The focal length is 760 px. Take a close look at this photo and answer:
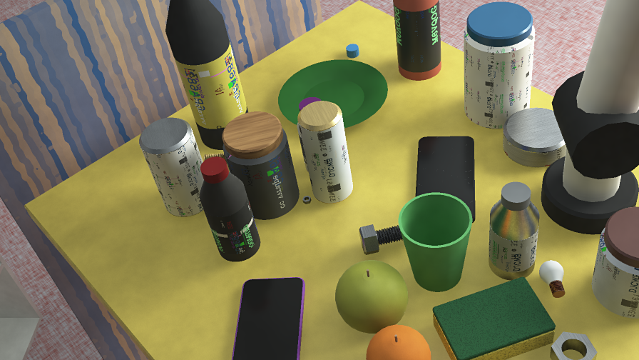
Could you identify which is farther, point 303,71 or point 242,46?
point 242,46

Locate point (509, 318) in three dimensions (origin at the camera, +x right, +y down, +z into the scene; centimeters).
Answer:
(19.7, 14.3, 79.2)

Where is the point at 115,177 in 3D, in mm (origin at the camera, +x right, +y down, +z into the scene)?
(-287, -4, 1076)

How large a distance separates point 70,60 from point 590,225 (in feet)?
2.539

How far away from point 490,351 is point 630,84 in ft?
0.989

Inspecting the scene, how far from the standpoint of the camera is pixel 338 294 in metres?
0.815

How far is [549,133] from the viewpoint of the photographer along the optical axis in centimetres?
96.8

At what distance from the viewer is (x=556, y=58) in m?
2.373

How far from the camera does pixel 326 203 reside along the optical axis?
98.5cm

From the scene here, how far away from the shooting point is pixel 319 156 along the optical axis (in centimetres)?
91.9

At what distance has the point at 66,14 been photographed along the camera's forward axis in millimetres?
1110

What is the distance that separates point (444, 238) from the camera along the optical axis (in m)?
0.880

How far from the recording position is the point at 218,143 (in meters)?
1.078

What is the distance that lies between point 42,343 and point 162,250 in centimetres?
107.8

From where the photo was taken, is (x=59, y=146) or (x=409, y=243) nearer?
(x=409, y=243)

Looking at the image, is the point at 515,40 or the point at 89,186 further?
the point at 89,186

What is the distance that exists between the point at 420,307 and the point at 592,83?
0.301 m
